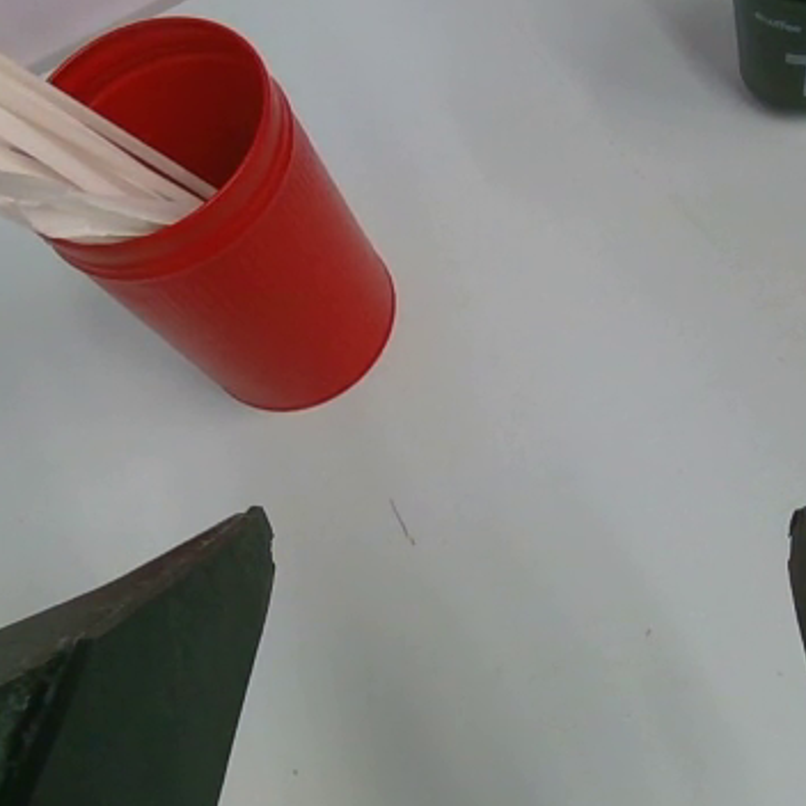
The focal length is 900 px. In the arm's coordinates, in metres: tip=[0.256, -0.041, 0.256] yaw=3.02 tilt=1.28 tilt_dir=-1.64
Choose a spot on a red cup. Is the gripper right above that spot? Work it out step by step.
Red cup: at (266, 285)
Spot straight below the gripper: (635, 693)
Gap right in the image ≈ -0.132 m
Gap up in the image ≈ 0.150 m
Image right, in the arm's axes = (cos(yaw), sin(yaw)) = (cos(3.02), sin(3.02)) = (-0.993, 0.121)
Image up, in the arm's axes = (-sin(yaw), cos(yaw)) = (-0.121, -0.993)
Move = gap right × image right + gap up × image up = -0.132 × (-0.993, 0.121) + 0.150 × (-0.121, -0.993) = (0.113, -0.165) m
New position = tip + move = (0.256, -0.041) + (0.113, -0.165) = (0.369, -0.206) m
Distance to move = √(0.113² + (-0.165)²) = 0.200 m
Lined up (within 0.02 m)? 0.200 ≥ 0.02, so no
